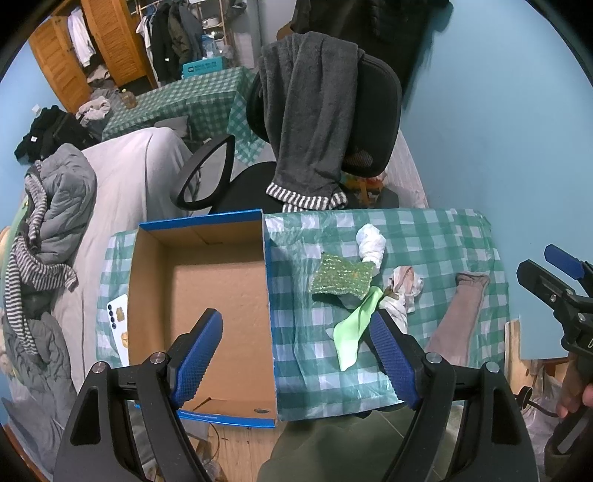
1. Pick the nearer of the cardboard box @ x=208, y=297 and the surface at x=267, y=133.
the cardboard box @ x=208, y=297
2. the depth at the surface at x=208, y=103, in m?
1.164 metres
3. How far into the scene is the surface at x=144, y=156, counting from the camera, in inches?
33.3 inches
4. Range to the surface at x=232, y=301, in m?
0.390 metres
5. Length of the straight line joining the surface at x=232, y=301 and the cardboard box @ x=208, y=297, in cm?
4.9 centimetres
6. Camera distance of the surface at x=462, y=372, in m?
0.063 metres
